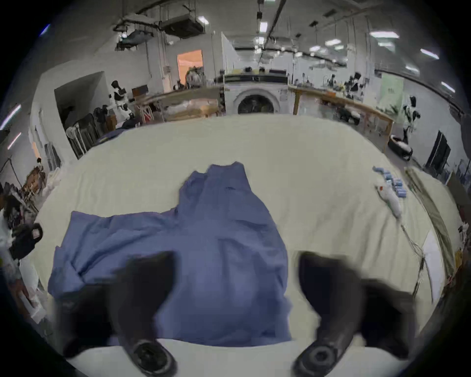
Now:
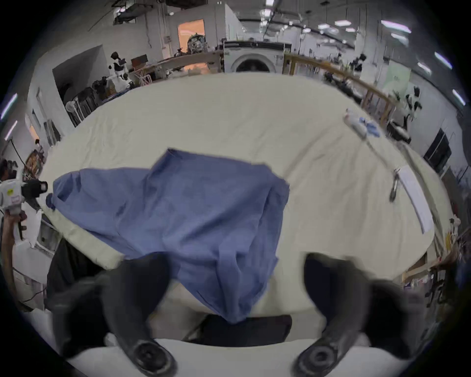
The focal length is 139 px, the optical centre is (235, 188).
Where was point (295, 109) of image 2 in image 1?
[330, 194]
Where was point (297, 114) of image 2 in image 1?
[334, 208]
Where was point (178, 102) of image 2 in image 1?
[172, 179]
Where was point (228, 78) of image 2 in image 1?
[233, 125]
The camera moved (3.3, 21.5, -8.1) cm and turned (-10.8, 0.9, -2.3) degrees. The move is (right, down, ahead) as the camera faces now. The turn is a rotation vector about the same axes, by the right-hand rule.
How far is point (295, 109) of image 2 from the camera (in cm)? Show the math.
In image 1: (330, 194)
Lens distortion: too large to triangulate
Depth by eye ≈ 36.1 cm
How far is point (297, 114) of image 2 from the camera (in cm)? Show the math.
In image 1: (334, 208)
Lens distortion: too large to triangulate
Depth by eye ≈ 34.0 cm
